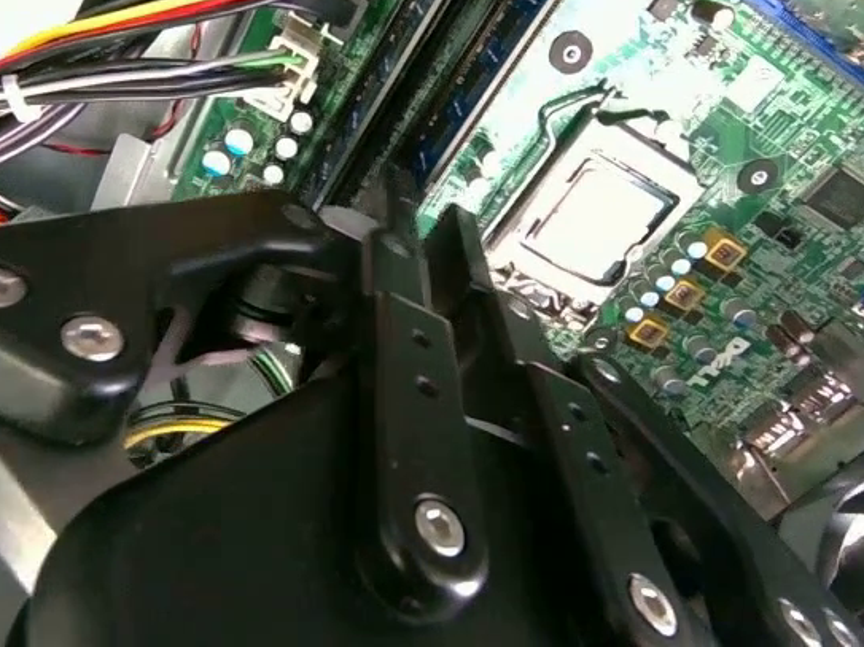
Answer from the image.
Across, is the processor socket at x=613, y=193 bigger than 4 centimetres? (yes/no)
Answer:
yes
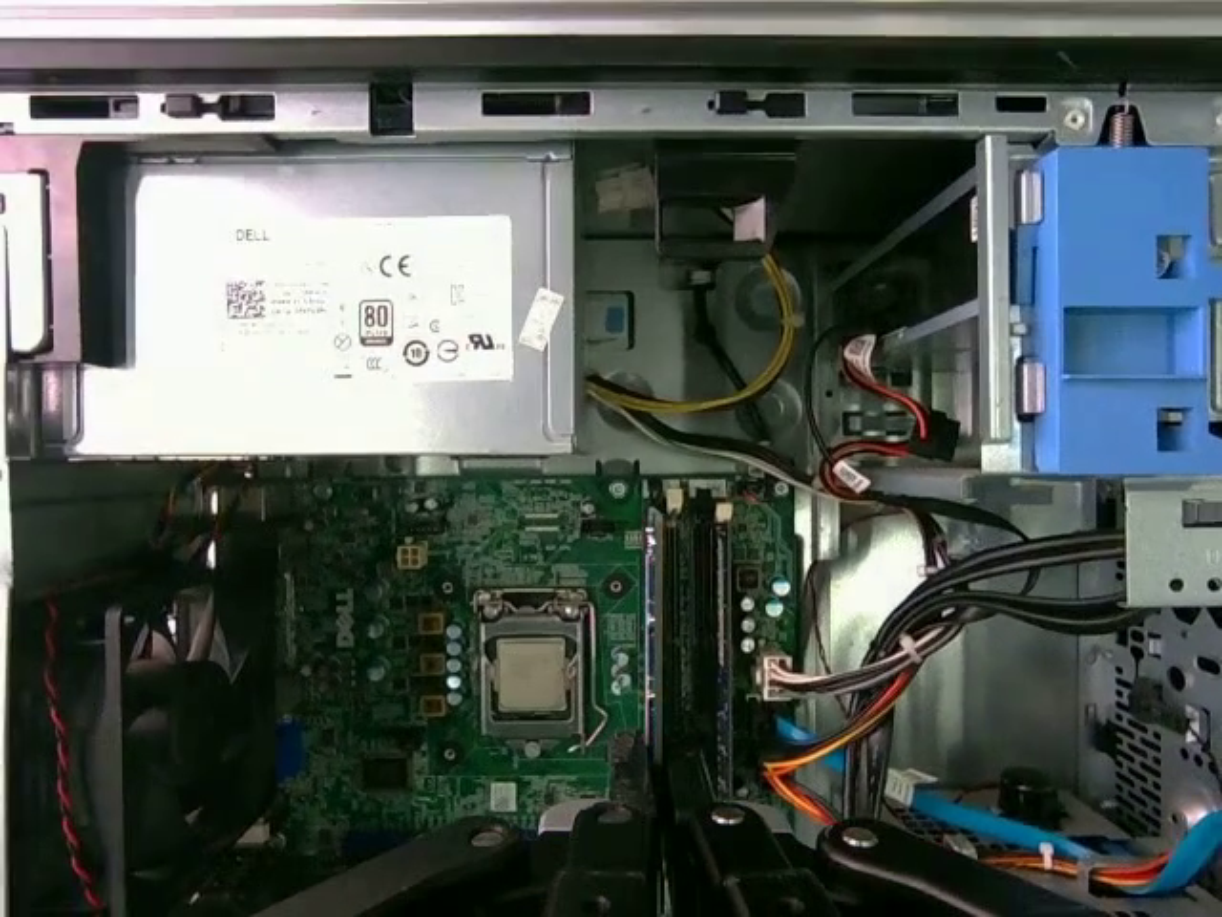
Across, is the white paper label at x=375, y=300 bigger than 10 centimetres? (yes/no)
Answer:
no
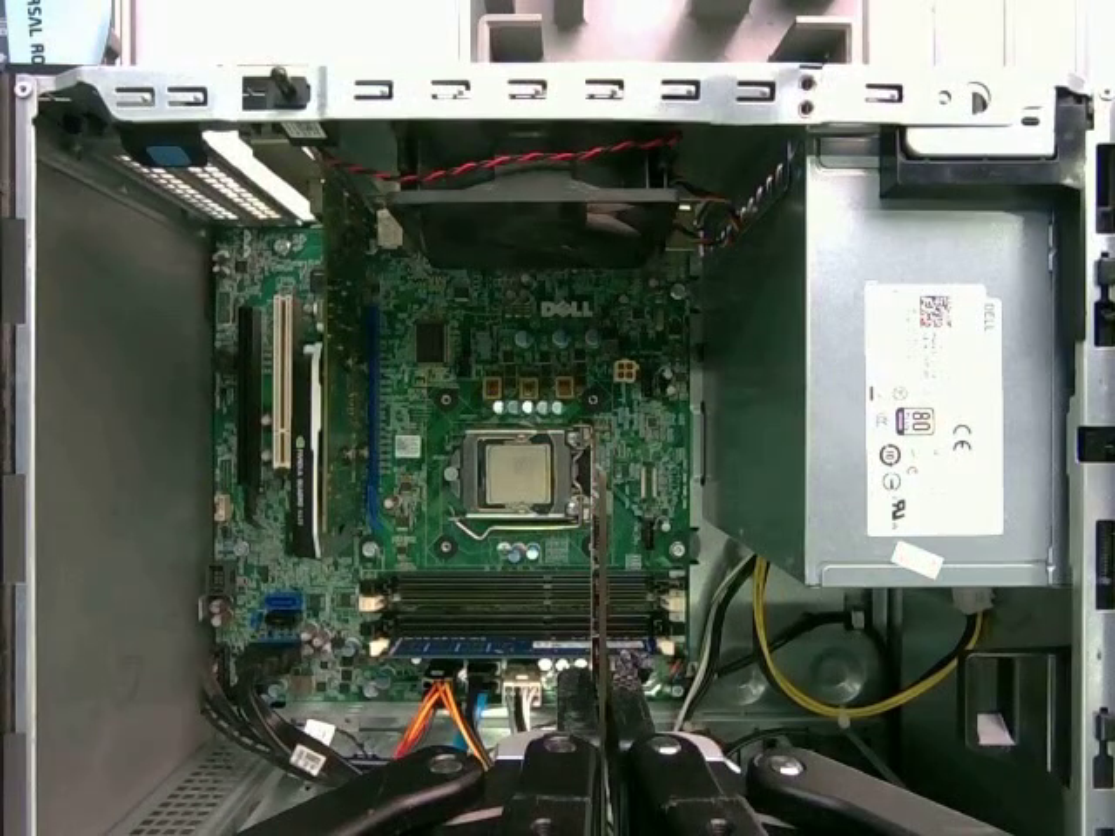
Across, is the CPU socket at x=520, y=474 bigger than 2 centimetres? (yes/no)
Answer:
yes
